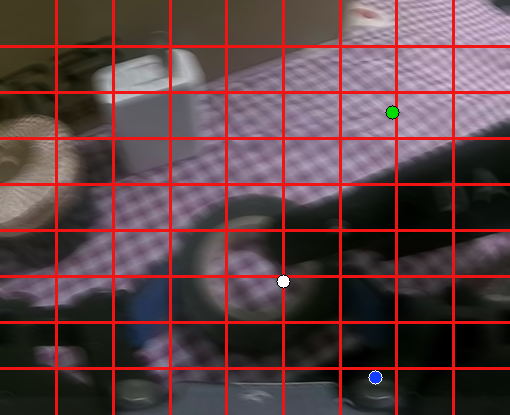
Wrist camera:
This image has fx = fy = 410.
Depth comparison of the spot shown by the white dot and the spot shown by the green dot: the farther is the spot shown by the green dot.
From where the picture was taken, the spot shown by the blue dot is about 7 cm away.
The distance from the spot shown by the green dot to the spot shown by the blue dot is 18 cm.
